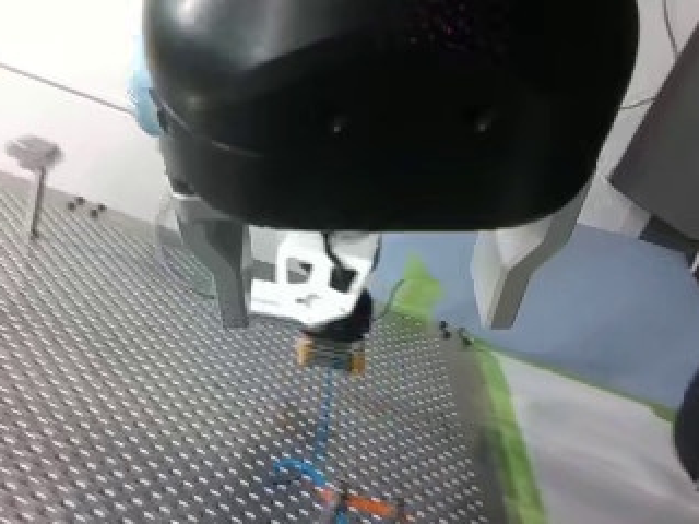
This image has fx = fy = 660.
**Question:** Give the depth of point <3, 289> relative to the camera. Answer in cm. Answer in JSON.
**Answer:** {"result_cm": 63.2}

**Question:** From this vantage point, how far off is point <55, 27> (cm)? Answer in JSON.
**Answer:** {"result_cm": 126.1}

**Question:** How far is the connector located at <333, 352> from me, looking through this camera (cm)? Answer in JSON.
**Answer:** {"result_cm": 63.7}

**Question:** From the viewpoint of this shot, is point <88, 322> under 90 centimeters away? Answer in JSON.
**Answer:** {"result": true}

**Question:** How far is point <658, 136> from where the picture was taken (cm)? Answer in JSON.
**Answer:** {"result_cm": 143.0}

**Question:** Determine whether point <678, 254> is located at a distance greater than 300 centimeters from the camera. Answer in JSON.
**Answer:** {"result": false}

